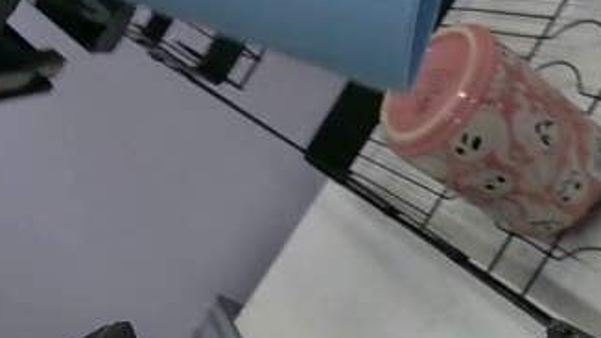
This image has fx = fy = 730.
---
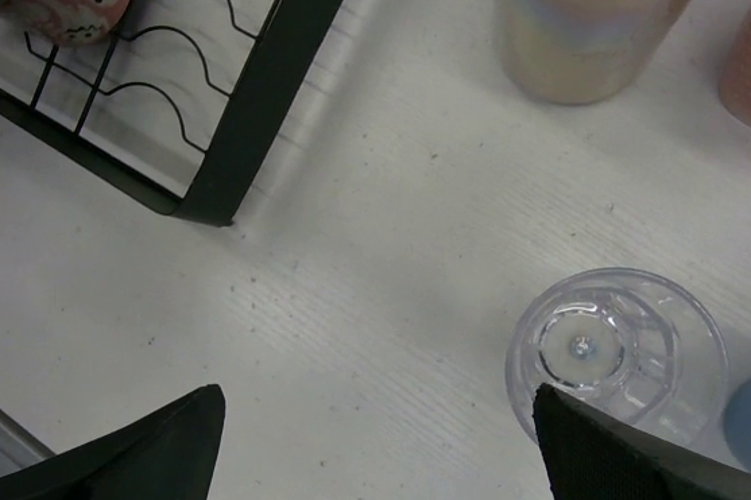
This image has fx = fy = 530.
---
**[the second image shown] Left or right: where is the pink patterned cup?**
Left

